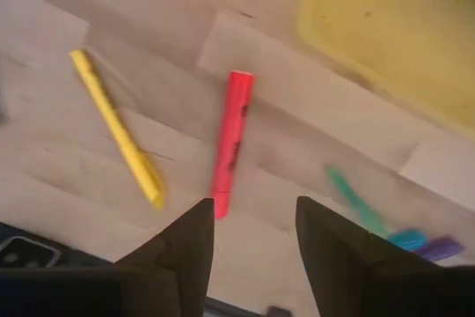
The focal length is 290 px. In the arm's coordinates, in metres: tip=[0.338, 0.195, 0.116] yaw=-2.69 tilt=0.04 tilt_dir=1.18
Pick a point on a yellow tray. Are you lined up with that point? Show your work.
Yellow tray: pixel (409, 53)
Spot straight below the gripper: (250, 123)
Gap right in the image ~ 0.116 m
Gap up in the image ~ 0.054 m
Image right, in the arm's axes = (cos(yaw), sin(yaw)) = (cos(-2.69), sin(-2.69)) = (-0.900, -0.436)
Image up, in the arm's axes = (-sin(yaw), cos(yaw)) = (0.436, -0.900)
Move = gap right * image right + gap up * image up = 0.116 * (-0.900, -0.436) + 0.054 * (0.436, -0.900) = (-0.081, -0.099) m
Goal = tip + move = (0.338, 0.195) + (-0.081, -0.099) = (0.257, 0.096) m
Distance to move = sqrt((-0.081)**2 + (-0.099)**2) = 0.128 m
Lined up (within 0.02 m)? 0.128 >= 0.02, so no
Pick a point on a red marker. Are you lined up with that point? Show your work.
Red marker: pixel (232, 143)
Spot straight below the gripper: (250, 123)
Gap right in the image ~ -0.012 m
Gap up in the image ~ -0.012 m
Image right, in the arm's axes = (cos(yaw), sin(yaw)) = (cos(-2.69), sin(-2.69)) = (-0.900, -0.436)
Image up, in the arm's axes = (-sin(yaw), cos(yaw)) = (0.436, -0.900)
Move = gap right * image right + gap up * image up = -0.012 * (-0.900, -0.436) + (-0.012) * (0.436, -0.900) = (0.006, 0.016) m
Goal = tip + move = (0.338, 0.195) + (0.006, 0.016) = (0.344, 0.211) m
Distance to move = sqrt(0.006**2 + 0.016**2) = 0.017 m
Lined up (within 0.02 m)? 0.017 < 0.02, so yes
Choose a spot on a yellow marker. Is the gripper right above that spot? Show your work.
Yellow marker: pixel (119, 129)
Spot straight below the gripper: (250, 123)
Gap right in the image ~ -0.101 m
Gap up in the image ~ -0.003 m
Image right, in the arm's axes = (cos(yaw), sin(yaw)) = (cos(-2.69), sin(-2.69)) = (-0.900, -0.436)
Image up, in the arm's axes = (-sin(yaw), cos(yaw)) = (0.436, -0.900)
Move = gap right * image right + gap up * image up = -0.101 * (-0.900, -0.436) + (-0.003) * (0.436, -0.900) = (0.090, 0.047) m
Goal = tip + move = (0.338, 0.195) + (0.090, 0.047) = (0.428, 0.242) m
Distance to move = sqrt(0.090**2 + 0.047**2) = 0.102 m
Lined up (within 0.02 m)? 0.102 >= 0.02, so no
